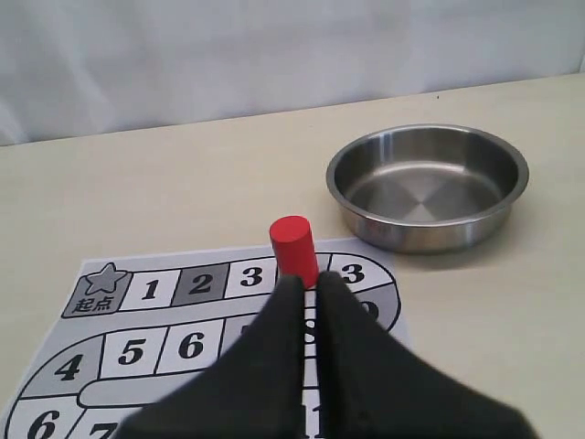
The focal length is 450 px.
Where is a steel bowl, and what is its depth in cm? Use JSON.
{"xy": [415, 187], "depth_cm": 47.1}
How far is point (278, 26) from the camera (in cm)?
62.6
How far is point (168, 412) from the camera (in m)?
0.057
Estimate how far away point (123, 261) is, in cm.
44.8
